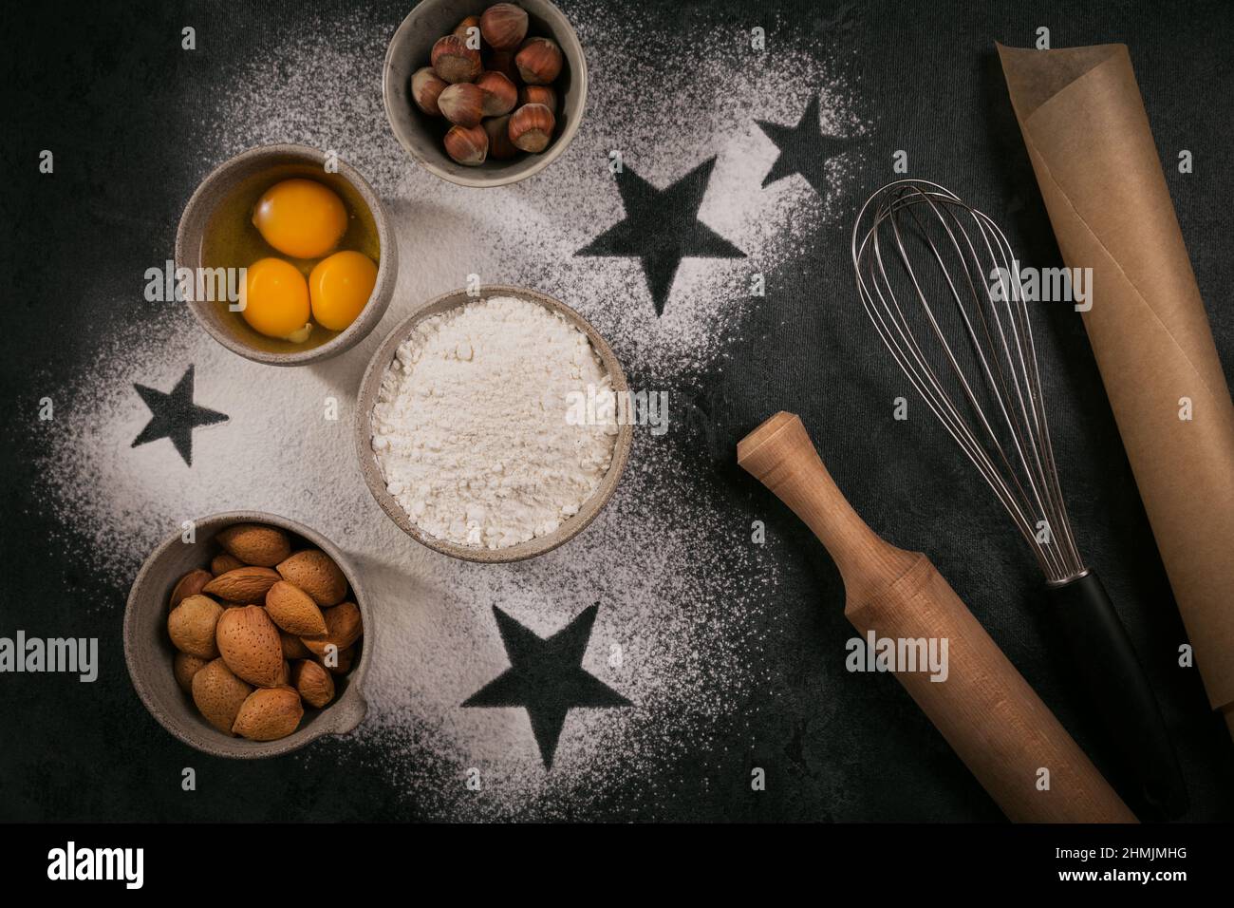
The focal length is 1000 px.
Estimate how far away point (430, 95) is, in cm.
39.5
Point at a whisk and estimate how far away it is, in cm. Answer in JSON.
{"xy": [1000, 431], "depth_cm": 43.4}
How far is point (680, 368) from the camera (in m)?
0.43
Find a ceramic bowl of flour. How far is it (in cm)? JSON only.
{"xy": [492, 425], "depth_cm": 37.4}
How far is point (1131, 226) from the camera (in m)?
0.40
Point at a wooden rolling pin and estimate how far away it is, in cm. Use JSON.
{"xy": [929, 613], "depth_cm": 39.4}
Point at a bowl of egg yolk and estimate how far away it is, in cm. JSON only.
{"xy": [287, 255], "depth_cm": 40.9}
